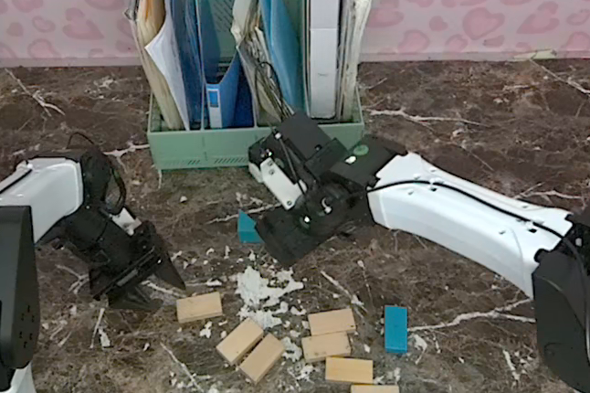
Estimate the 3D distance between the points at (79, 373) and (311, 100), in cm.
51.5
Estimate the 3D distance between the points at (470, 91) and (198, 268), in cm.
56.3
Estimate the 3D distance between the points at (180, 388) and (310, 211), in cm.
30.5
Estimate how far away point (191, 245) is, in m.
1.00
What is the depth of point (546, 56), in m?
1.26
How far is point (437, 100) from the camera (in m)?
1.18
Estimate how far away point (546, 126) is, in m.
1.14
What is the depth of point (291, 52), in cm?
108.3
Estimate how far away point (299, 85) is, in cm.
108.9
